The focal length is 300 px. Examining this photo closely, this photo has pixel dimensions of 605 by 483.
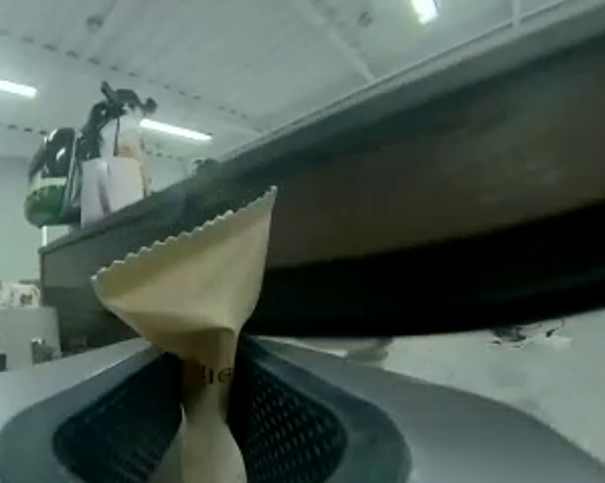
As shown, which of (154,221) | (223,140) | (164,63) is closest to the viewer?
(154,221)

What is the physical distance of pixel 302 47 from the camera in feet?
10.011

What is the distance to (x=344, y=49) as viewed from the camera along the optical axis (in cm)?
303.4

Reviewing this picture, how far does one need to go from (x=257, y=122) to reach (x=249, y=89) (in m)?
0.984

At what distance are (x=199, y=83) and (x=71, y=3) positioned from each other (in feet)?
5.903

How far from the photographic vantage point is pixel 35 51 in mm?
1727

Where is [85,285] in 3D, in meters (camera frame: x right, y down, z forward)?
(-0.227, 0.057, 0.276)

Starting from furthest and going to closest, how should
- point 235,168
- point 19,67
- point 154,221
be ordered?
point 19,67
point 154,221
point 235,168

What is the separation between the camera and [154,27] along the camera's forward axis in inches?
83.16

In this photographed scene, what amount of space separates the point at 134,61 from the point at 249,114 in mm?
2067

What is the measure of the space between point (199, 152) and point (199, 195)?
18.005ft

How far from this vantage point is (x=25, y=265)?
3076mm

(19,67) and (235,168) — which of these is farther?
(19,67)

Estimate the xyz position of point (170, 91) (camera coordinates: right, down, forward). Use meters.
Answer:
(-1.514, -1.808, 3.147)

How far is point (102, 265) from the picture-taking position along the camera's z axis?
0.256 m

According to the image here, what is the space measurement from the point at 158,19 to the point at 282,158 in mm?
2932

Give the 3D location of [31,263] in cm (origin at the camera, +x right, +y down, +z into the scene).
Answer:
(-363.1, 46.3, 314.8)

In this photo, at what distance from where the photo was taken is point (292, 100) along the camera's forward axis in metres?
4.170

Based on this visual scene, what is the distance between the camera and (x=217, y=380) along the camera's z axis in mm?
99

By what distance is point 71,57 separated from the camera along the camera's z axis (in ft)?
6.723

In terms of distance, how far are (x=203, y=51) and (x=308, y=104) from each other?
2.036 meters

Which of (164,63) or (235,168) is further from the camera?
(164,63)
